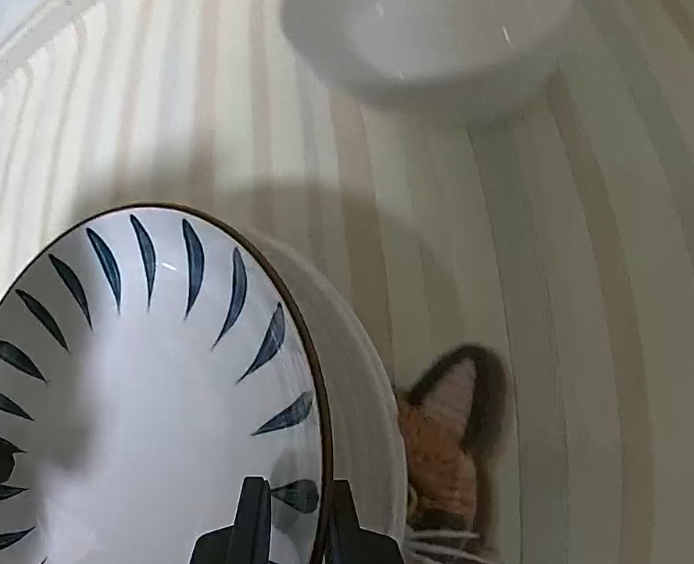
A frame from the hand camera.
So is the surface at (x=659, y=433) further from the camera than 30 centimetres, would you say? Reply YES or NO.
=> NO
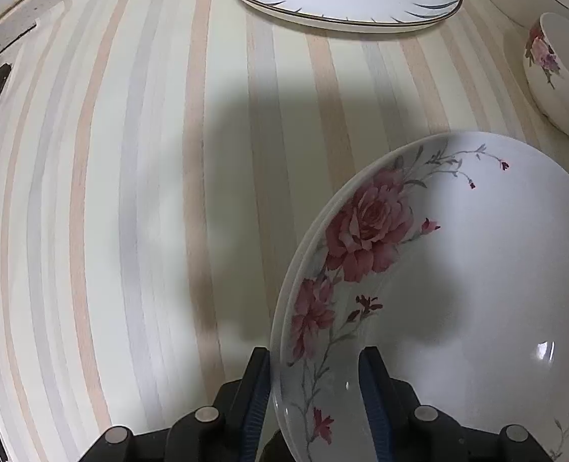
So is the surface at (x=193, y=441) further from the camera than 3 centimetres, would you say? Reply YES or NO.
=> YES
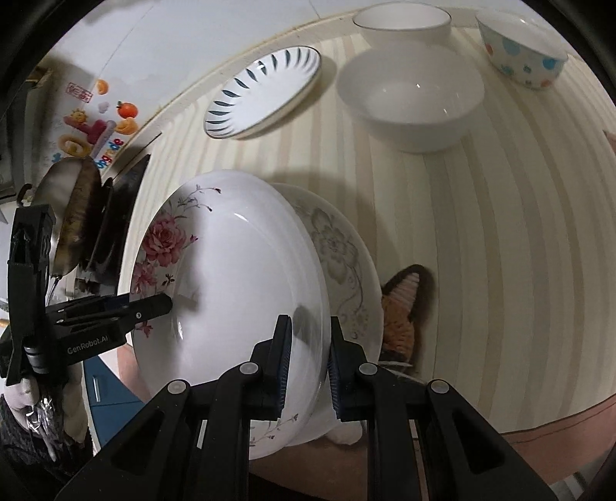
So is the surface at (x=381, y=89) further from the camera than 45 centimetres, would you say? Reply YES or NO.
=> NO
